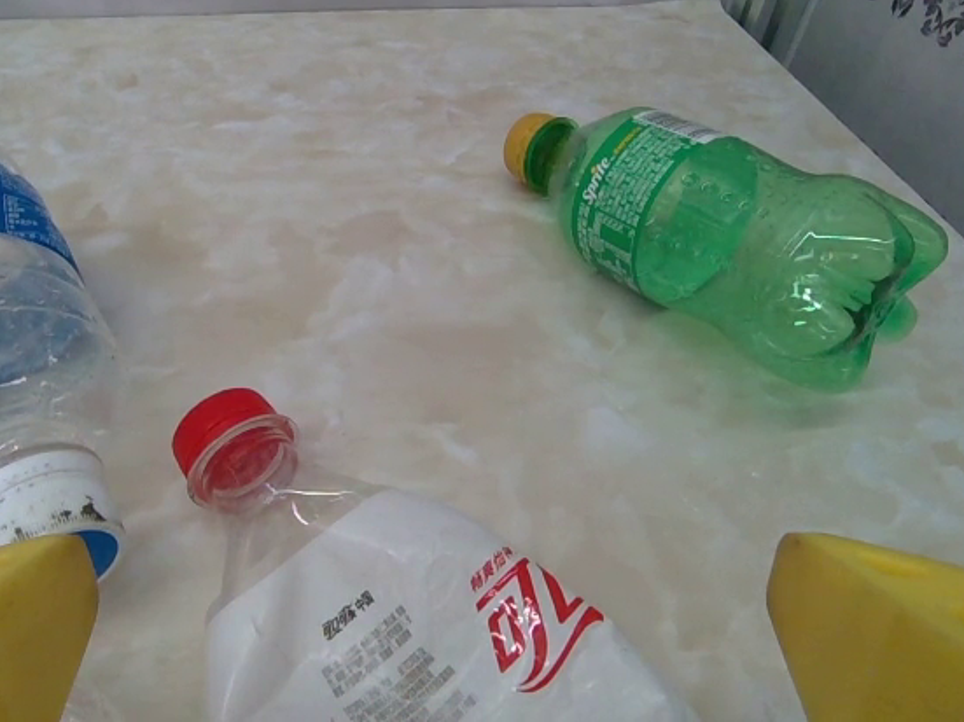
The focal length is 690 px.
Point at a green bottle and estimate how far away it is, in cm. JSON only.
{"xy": [798, 263], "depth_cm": 19.8}
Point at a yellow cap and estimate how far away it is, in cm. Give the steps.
Pixel: (525, 128)
Endpoints: (512, 171), (535, 114)
Apparent span = √((535 - 512)² + (171 - 114)²) = 61 px
Actual span ≈ 2.5 cm
Depth = focal length · actual span / apparent span = 690 · 2.5 / 61 = 28.3 cm
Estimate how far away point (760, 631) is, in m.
0.174
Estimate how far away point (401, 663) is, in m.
0.144
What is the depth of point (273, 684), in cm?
14.3
